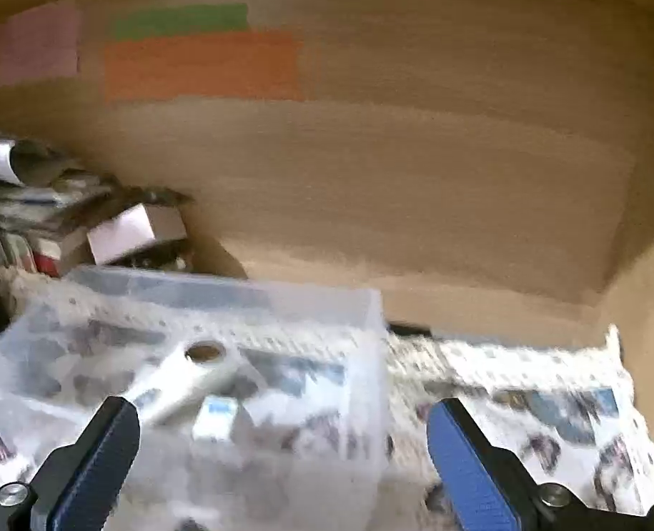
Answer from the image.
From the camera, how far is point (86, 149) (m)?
0.419 m
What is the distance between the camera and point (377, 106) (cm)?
36.2 cm
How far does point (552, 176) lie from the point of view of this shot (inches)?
14.1 in
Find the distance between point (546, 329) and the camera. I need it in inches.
16.6 in
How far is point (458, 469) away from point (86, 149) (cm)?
47.1 cm
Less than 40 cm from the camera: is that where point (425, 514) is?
yes
